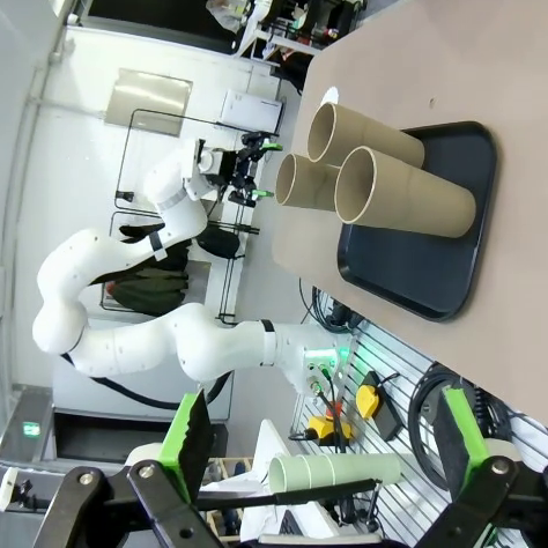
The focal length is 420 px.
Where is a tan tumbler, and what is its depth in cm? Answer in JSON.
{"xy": [383, 192], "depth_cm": 41.2}
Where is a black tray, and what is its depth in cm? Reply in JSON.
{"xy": [421, 273], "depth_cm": 57.1}
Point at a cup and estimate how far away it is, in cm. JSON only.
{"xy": [305, 183], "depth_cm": 62.4}
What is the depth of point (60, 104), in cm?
345.2
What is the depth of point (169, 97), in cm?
381.3
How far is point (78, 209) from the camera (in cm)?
376.8
